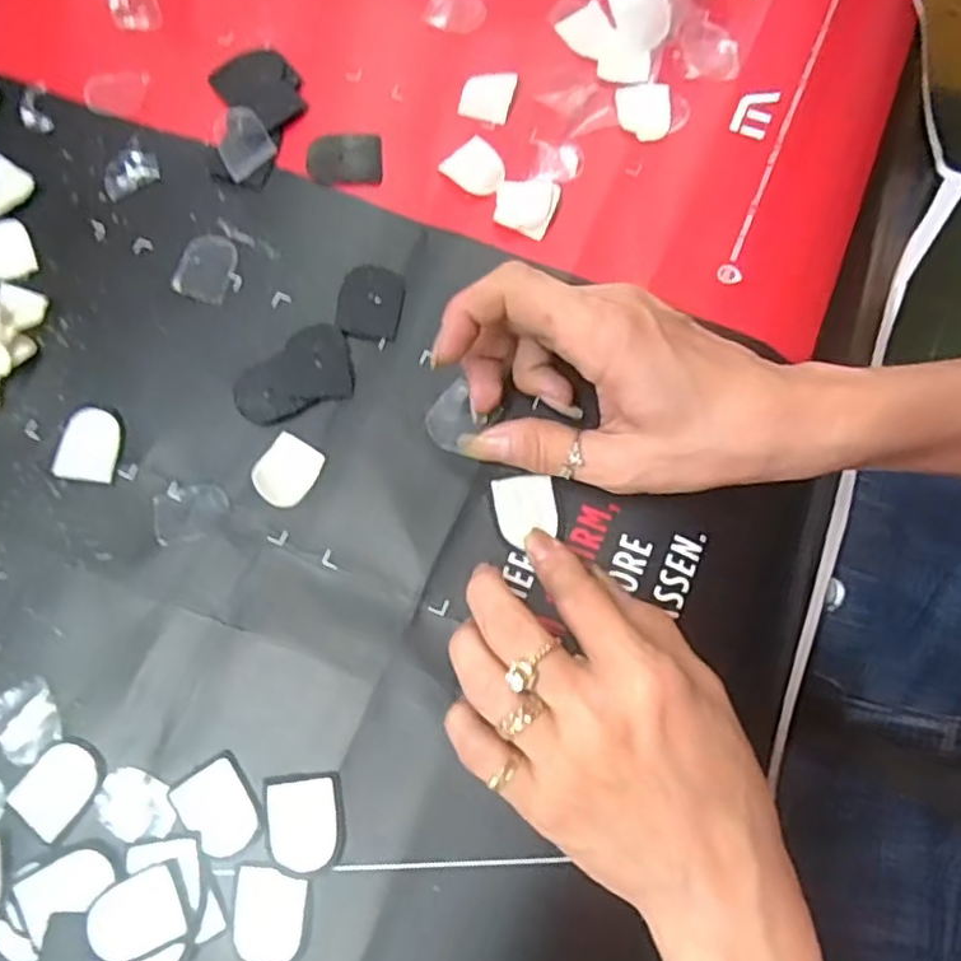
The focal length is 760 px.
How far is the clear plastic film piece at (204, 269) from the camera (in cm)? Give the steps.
Edge pixels: (221, 235), (195, 300)
Physical size ≈ 3.1 cm
Size in pixels = √((221 - 195)² + (300 - 235)²) = 70 px
Distance from the camera = focal length × physical size / size in pixels = 760 × 3.1 / 70 = 33.7 cm
